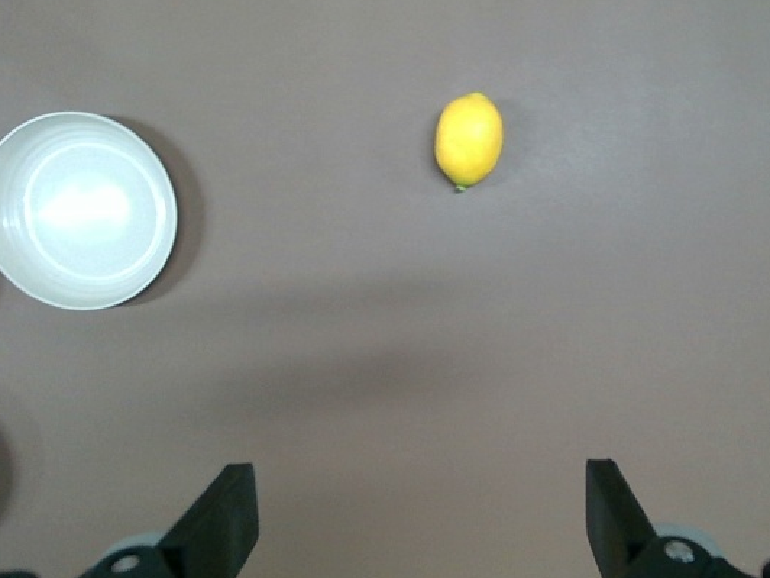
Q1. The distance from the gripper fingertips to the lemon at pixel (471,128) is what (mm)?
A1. approx. 402 mm

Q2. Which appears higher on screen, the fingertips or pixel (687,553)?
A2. the fingertips

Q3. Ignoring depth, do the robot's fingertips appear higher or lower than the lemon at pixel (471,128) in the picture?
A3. lower

